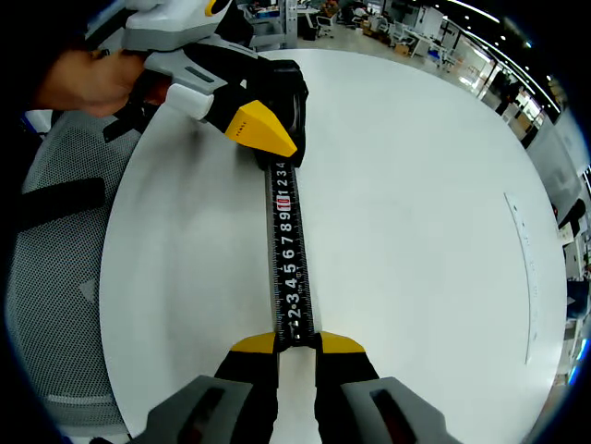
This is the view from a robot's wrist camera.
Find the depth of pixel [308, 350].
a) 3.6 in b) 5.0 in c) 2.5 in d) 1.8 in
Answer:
b
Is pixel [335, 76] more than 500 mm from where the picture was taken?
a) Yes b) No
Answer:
b
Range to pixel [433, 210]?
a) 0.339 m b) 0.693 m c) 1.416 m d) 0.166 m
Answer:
d
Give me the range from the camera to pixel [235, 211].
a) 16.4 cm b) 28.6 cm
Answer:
a
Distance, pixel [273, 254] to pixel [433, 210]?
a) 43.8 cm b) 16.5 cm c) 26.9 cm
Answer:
b
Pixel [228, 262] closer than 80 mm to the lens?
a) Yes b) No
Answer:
b
